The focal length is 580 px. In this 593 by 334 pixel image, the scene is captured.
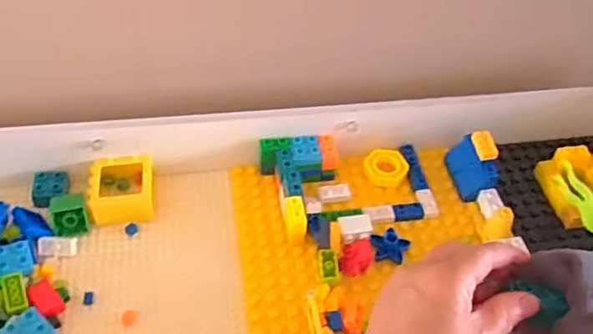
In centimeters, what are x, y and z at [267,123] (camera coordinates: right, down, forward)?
(-3.1, -4.7, 63.4)

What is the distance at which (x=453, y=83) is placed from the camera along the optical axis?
47.70 inches

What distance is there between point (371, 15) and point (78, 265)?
85.8 centimetres

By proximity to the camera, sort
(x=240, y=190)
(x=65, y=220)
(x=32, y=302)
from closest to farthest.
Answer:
(x=32, y=302) < (x=65, y=220) < (x=240, y=190)

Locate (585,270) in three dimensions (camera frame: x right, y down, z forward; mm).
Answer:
(163, 58, 328)

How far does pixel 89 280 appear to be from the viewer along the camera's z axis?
53.3 centimetres

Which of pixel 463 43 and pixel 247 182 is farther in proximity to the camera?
pixel 463 43

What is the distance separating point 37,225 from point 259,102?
67.6cm

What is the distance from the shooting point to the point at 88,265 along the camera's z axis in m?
0.546

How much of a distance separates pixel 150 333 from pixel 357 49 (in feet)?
2.811

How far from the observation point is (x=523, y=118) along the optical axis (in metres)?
0.731

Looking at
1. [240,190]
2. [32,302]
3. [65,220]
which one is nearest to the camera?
[32,302]

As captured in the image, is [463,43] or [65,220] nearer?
[65,220]

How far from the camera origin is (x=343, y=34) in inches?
47.13

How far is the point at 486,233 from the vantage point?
58.9cm

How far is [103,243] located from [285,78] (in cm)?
68.7

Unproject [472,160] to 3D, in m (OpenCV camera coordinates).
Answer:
(0.187, -0.007, 0.622)

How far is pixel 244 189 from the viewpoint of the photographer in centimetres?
61.9

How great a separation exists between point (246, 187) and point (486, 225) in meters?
0.249

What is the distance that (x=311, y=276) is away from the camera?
1.799 feet

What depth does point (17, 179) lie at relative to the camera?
613mm

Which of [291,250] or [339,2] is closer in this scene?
[291,250]
